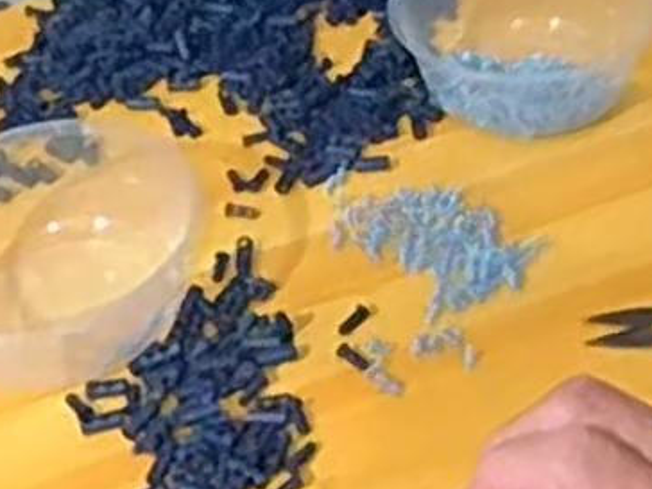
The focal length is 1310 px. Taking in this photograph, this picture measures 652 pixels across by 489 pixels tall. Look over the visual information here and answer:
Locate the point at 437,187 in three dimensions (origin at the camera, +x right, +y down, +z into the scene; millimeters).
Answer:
(55, -28, 637)

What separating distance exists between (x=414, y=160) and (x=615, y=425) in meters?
0.366

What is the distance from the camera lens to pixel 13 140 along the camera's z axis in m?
0.712

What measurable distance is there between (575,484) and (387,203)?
1.163 ft

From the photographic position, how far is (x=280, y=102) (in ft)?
2.311

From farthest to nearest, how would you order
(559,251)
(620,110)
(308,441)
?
(620,110)
(559,251)
(308,441)

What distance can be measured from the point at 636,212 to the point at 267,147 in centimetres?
19.4

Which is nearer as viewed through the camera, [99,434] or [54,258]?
[99,434]

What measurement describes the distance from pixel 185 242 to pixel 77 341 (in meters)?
0.072

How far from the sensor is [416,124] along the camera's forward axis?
0.683m

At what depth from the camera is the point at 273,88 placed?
0.713 metres

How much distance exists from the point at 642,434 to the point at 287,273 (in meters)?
0.325

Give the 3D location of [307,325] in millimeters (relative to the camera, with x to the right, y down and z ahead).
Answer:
(-8, 36, 592)

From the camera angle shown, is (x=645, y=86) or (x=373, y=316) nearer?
(x=373, y=316)

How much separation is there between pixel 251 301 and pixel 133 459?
9.5 centimetres

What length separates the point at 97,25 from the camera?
0.774 metres

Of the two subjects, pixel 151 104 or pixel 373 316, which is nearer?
pixel 373 316

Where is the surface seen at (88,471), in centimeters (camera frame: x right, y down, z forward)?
(-9.5, 9.2, 54.6)

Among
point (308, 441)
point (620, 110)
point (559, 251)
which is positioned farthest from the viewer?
point (620, 110)

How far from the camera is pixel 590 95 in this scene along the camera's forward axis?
2.122 ft

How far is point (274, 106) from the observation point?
0.704m

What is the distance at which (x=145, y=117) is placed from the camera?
0.714 metres

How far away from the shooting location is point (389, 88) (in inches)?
27.63
